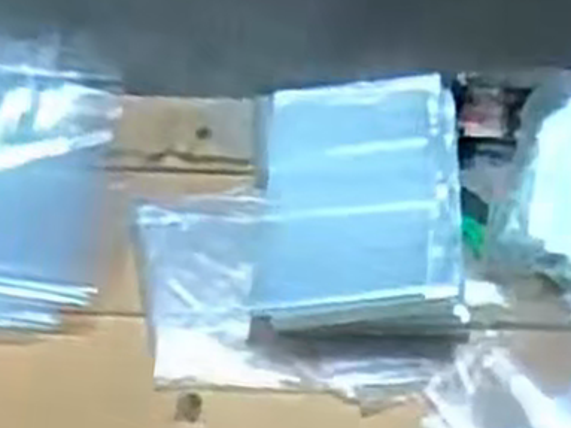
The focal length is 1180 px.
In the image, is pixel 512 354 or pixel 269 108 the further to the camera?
pixel 269 108

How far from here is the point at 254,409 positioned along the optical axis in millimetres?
648

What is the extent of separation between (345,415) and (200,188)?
191 mm

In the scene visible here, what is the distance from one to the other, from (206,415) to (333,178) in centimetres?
18.2

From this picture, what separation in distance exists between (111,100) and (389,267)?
0.239 metres

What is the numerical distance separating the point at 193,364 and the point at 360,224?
0.441 feet

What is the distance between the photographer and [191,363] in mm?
668

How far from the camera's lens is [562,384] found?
647 mm

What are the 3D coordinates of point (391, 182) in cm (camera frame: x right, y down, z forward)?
(6.6, -1.9, 73.3)

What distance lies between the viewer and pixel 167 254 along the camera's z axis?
717 millimetres

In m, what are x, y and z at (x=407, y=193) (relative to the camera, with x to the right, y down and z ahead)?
(0.075, -0.013, 0.724)

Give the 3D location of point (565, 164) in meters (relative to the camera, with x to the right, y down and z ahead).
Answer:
(0.173, -0.030, 0.728)

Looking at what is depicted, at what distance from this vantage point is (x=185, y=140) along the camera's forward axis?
0.790m

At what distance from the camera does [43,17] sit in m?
0.792

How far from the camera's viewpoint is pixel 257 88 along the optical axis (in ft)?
2.650

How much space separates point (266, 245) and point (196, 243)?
0.139 feet

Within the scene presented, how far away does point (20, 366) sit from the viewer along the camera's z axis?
65.8 centimetres

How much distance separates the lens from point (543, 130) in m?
0.745

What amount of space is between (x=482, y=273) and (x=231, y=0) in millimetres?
239
